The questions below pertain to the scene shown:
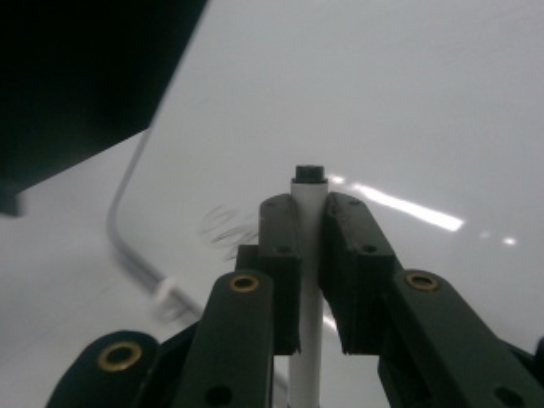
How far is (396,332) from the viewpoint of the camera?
70mm

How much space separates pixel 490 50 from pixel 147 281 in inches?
12.87

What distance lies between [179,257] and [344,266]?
23.6 centimetres

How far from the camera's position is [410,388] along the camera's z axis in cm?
6.4

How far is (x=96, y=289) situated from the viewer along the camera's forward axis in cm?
35.2

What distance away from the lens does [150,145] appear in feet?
1.153

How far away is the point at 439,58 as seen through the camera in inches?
8.81

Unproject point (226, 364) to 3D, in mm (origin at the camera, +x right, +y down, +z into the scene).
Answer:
(-6, 22, 51)

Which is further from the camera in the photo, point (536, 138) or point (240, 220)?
point (240, 220)

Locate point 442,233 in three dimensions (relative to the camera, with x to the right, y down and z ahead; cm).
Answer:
(9.3, 1.6, 20.0)

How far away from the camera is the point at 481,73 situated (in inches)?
8.21

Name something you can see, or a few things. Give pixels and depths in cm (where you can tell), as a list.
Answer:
- marker (308, 255)
- whiteboard (470, 102): 20.8 cm

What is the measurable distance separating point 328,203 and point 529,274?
13.3cm

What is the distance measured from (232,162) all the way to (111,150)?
1.130 ft

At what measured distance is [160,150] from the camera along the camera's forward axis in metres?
0.342

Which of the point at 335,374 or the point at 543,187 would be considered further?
the point at 335,374

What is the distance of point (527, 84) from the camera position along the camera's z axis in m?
0.195

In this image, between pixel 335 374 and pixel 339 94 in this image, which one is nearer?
pixel 335 374
